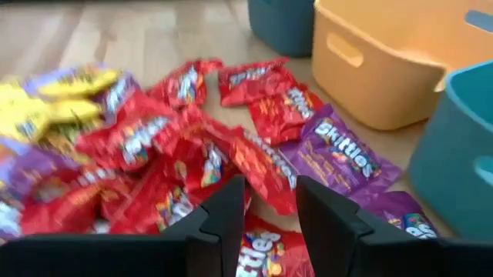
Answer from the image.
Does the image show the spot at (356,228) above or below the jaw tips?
below

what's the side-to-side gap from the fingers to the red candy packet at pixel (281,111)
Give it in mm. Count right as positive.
+20

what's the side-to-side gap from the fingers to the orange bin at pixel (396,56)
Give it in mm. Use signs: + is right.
+91

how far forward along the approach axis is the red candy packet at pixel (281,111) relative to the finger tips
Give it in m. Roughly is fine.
0.13

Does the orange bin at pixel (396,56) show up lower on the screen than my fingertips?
no

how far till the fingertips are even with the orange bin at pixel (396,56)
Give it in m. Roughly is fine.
0.09

